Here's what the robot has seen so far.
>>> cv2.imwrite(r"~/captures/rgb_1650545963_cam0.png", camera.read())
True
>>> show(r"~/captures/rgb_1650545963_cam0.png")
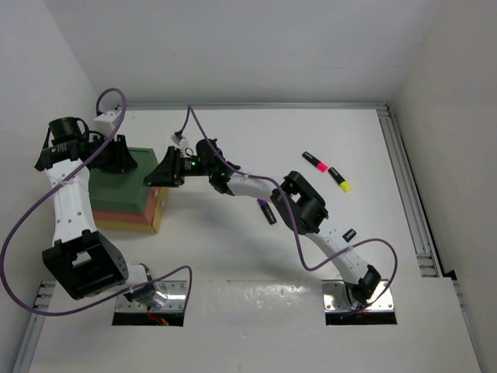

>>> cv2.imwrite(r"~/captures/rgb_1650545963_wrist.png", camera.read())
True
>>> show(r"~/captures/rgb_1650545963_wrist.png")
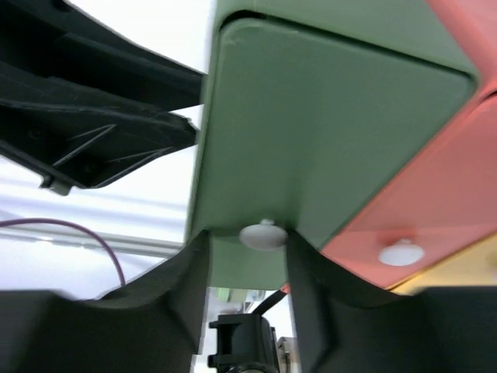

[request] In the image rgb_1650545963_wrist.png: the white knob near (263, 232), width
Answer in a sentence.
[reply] A gripper closing on the white knob near (263, 232) needs an opening of about 22 millimetres.
